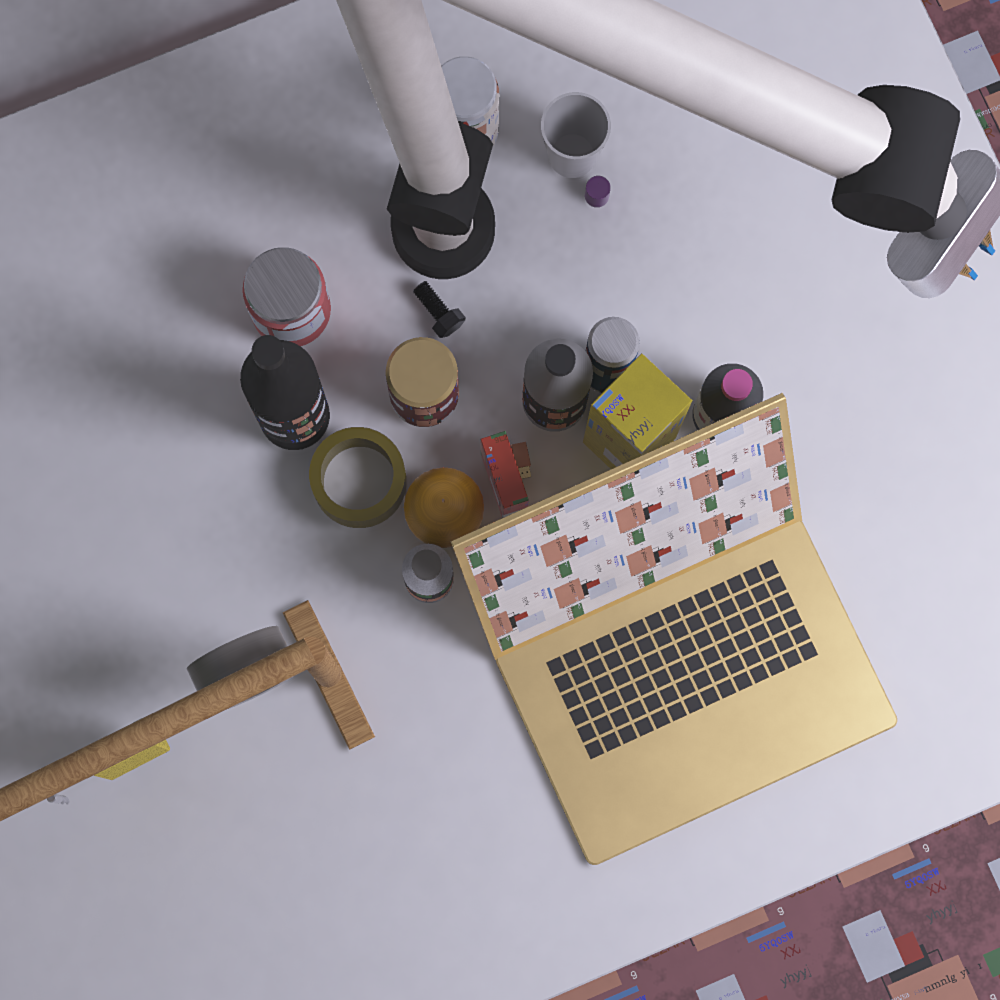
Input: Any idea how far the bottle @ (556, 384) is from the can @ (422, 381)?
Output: 15 cm
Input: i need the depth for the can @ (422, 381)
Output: 229 cm
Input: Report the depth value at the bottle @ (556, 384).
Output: 224 cm
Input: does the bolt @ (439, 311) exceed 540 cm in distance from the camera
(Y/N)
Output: N
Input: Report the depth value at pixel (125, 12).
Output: 240 cm
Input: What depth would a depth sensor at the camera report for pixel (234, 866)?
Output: 232 cm
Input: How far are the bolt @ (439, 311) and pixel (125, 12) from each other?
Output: 46 cm
